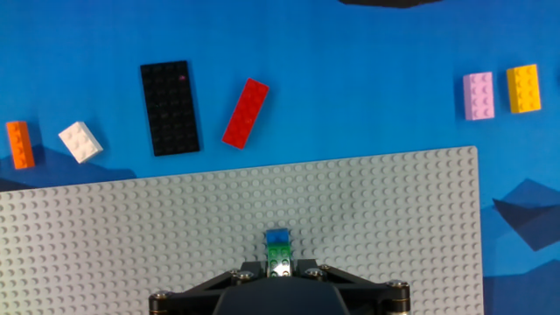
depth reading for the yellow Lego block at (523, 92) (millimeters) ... 280
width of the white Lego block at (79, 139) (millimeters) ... 24
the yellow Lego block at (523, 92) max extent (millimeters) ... 31
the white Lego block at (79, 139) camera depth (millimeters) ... 269
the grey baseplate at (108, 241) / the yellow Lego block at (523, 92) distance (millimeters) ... 314
